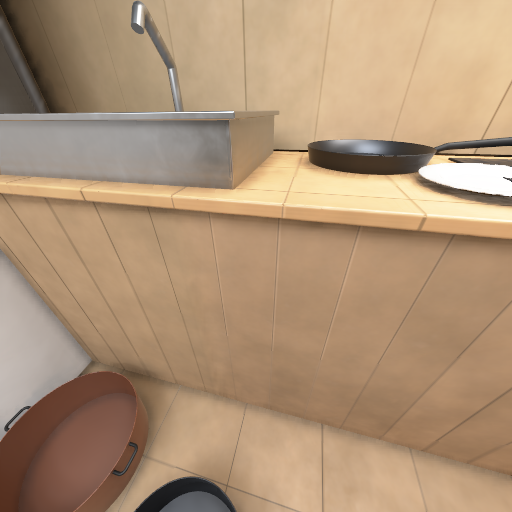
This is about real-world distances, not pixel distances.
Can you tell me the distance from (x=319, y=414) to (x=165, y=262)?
84.1 cm

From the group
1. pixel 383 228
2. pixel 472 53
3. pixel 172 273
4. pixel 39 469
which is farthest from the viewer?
pixel 39 469

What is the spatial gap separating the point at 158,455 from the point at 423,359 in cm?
99.1

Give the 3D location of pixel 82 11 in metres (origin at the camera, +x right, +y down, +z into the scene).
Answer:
(-0.697, -0.982, 0.847)

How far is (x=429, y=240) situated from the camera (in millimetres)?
373

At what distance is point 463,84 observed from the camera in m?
0.713

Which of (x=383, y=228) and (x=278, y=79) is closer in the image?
(x=383, y=228)

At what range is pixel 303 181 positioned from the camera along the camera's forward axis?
1.585 feet

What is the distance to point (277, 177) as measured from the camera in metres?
0.514

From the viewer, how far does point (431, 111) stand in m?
0.768

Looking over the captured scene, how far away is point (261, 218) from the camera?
0.426 meters

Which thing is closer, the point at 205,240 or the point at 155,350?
the point at 205,240

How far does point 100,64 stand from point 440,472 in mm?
2139

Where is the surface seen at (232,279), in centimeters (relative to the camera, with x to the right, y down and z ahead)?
(-6.0, 6.0, 54.1)

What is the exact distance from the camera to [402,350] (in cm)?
53.8

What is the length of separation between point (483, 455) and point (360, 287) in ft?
2.848

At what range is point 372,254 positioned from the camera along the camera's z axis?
0.413 metres

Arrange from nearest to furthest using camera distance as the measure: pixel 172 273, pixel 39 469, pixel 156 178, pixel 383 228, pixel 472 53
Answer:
pixel 383 228 → pixel 156 178 → pixel 172 273 → pixel 472 53 → pixel 39 469

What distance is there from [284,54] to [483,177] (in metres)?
0.761

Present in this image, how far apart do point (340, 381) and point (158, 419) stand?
79.1cm

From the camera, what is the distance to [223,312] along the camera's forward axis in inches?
24.65

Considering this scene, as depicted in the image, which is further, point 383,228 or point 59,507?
point 59,507

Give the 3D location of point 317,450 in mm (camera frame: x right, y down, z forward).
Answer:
(240, 759, 823)
